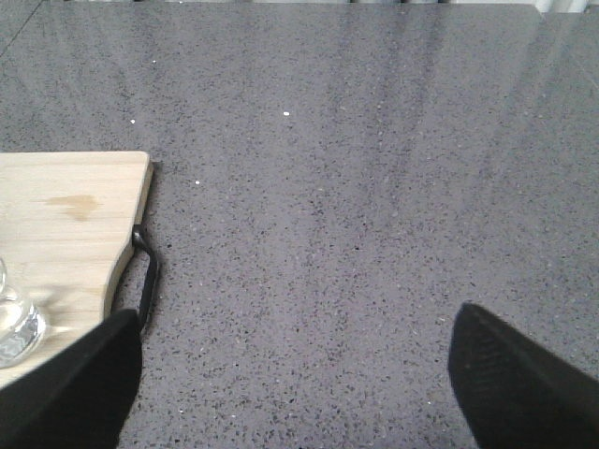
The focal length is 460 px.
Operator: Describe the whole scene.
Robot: A speckled grey surface fills most of the view and is largely empty. On the left is a light wooden board with a clear, shiny object on it and a black strap or handle at its side. Two dark gripper fingers show at the bottom corners.
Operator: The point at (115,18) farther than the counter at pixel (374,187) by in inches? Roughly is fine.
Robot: 7 in.
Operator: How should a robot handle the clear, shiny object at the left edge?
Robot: Gently, as it may be breakable
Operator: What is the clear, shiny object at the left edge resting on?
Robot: The light wooden board
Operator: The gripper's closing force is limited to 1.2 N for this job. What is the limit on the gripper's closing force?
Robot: The closing force is limited to 1.2 N.
